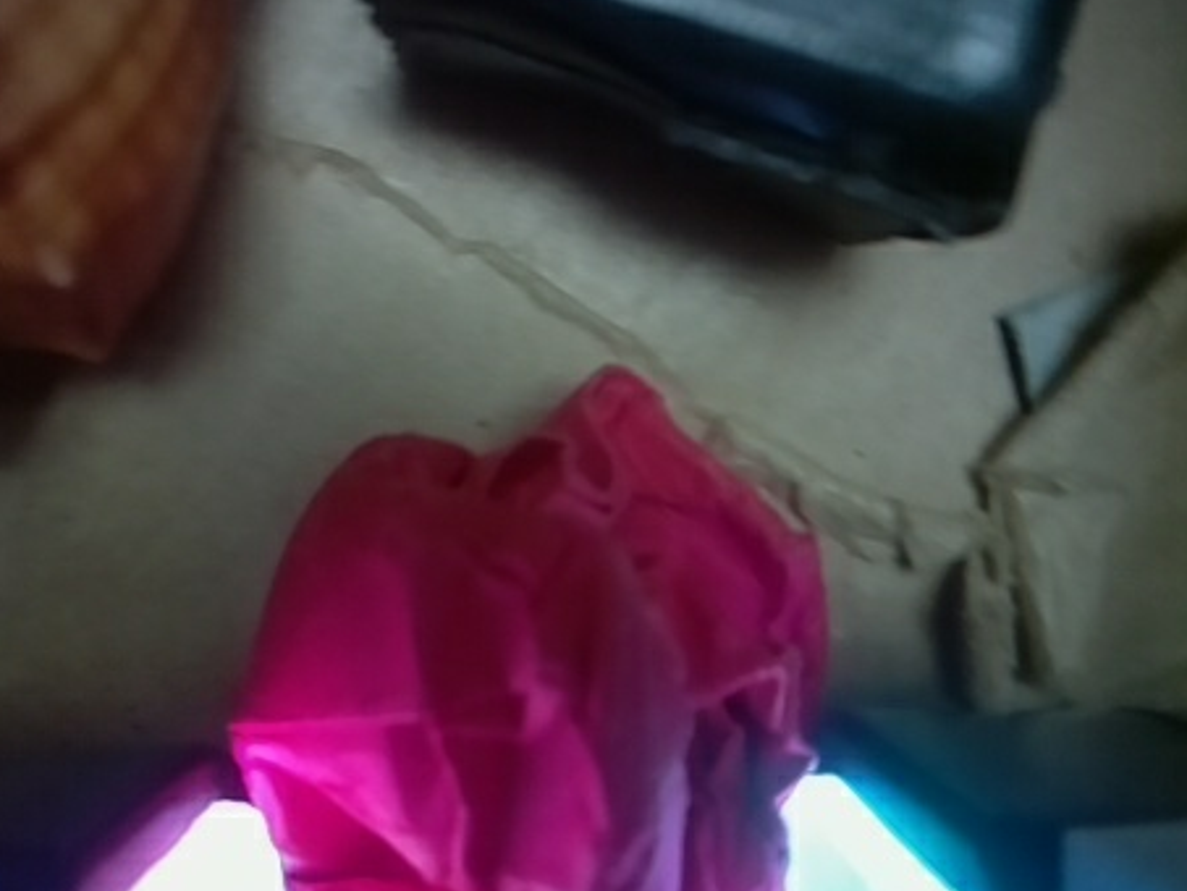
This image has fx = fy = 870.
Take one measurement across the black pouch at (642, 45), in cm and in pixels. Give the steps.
Physical size ~ 4.1 cm
Edge pixels: (394, 45), (1062, 45)
Apparent size = 1062 - 394 = 668 px
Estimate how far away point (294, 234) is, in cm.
7.0
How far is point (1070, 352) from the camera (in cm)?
7.3
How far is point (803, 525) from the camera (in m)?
0.076
